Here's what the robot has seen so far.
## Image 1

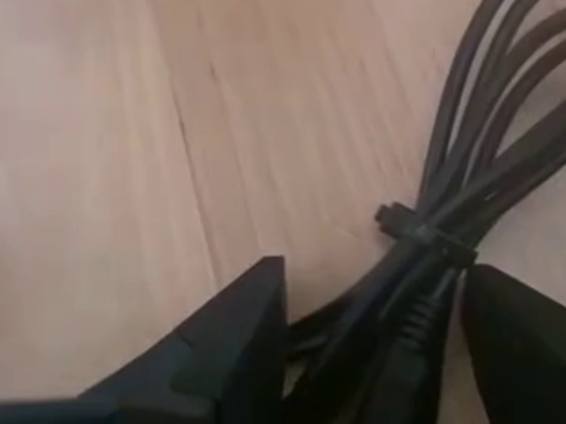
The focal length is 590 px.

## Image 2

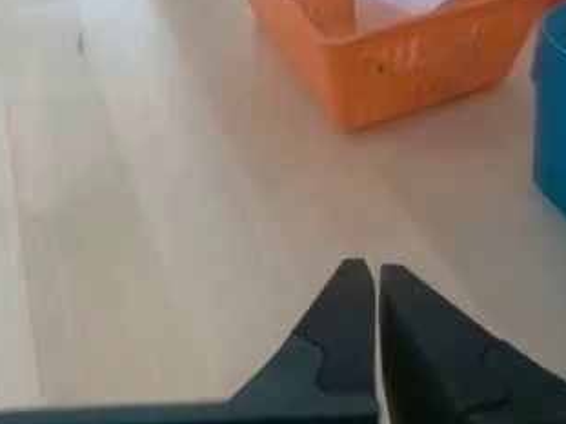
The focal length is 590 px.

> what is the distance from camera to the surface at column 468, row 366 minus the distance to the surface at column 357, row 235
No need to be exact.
-16 cm
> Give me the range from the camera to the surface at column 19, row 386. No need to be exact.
20 cm
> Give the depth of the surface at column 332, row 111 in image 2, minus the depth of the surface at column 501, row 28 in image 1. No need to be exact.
15 cm
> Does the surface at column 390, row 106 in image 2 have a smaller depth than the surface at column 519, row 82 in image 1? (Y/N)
N
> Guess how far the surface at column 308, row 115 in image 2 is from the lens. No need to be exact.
28 cm
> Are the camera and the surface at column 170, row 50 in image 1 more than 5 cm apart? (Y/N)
Y
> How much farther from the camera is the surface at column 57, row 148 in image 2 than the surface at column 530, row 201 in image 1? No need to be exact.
18 cm
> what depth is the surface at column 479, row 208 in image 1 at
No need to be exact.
9 cm
